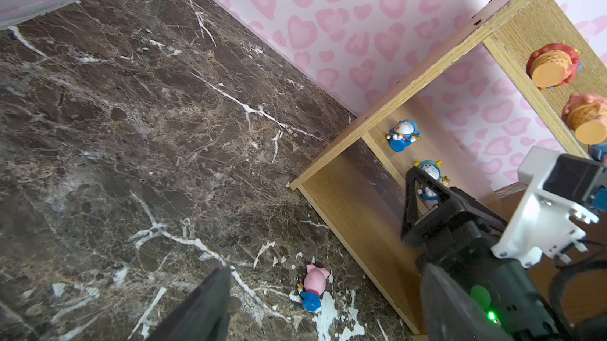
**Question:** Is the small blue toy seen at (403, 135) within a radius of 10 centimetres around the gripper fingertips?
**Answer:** no

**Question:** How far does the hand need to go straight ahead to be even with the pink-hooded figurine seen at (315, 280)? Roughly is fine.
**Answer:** Still 15 centimetres.

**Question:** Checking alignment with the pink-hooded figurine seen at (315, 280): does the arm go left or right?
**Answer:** Hmm, left.

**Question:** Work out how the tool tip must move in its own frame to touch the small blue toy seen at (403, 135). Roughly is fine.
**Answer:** It's 10 centimetres right, 5 centimetres down and 22 centimetres forward.

